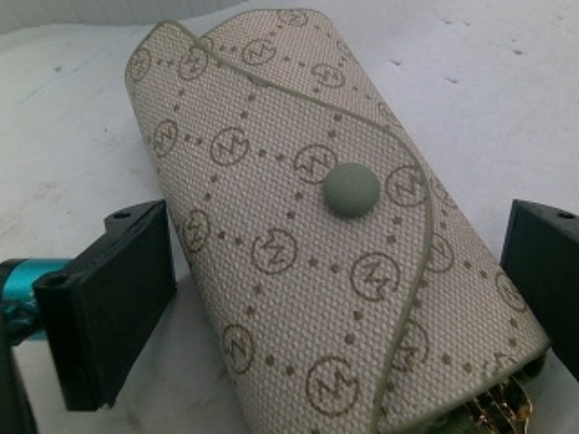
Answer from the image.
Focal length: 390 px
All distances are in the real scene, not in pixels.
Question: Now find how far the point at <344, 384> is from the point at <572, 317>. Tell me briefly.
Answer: Just about 44 millimetres.

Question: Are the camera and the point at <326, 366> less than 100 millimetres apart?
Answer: Yep

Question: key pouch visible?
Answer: Yep

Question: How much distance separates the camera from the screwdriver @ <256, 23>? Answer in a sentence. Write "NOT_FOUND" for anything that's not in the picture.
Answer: NOT_FOUND

